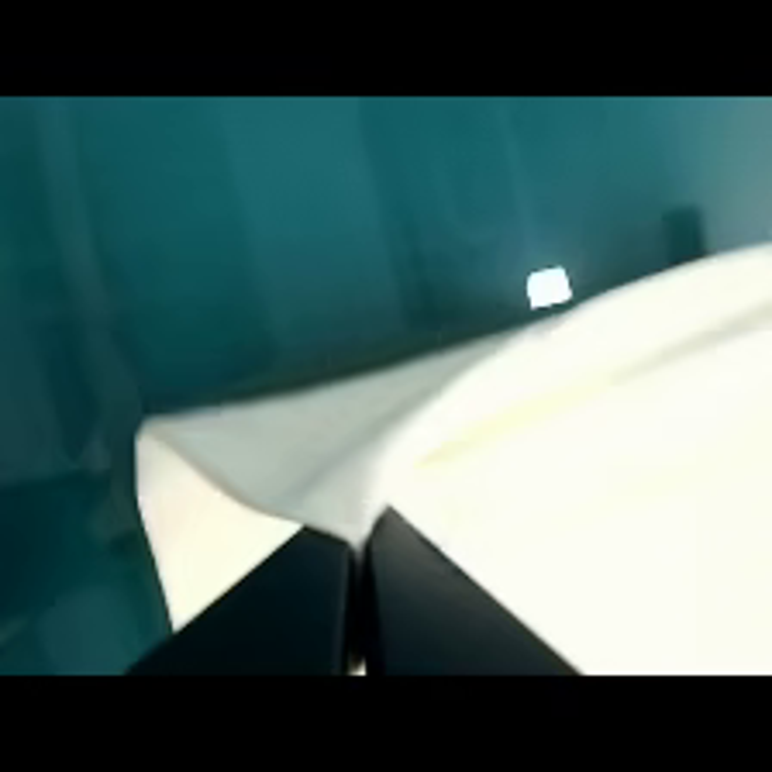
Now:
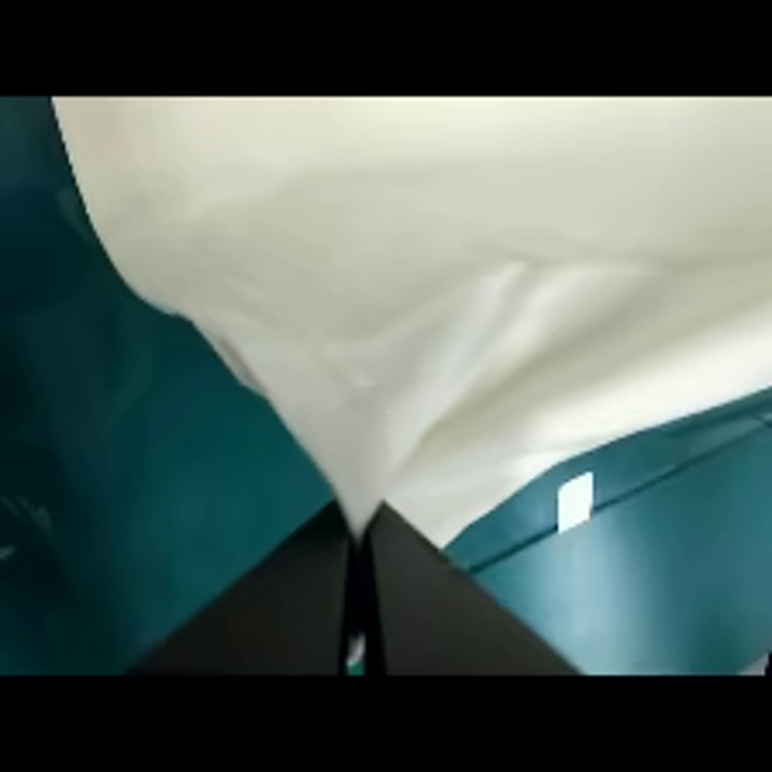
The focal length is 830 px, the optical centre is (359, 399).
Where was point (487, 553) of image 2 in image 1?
out of view
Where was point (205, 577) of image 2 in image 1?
out of view
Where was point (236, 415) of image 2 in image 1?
out of view
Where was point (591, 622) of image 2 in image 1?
out of view
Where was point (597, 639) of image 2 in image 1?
out of view
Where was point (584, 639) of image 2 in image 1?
out of view
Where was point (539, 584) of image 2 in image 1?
out of view
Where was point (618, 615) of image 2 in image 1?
out of view
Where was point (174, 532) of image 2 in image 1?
out of view
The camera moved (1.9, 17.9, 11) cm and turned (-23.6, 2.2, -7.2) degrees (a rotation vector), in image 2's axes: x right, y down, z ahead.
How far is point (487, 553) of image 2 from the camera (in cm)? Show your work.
Same point in image 1: out of view, so can't triangulate
Depth by eye ≈ 39.3 cm
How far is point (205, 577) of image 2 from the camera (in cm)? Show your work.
Same point in image 1: out of view, so can't triangulate
Depth by eye ≈ 32.6 cm
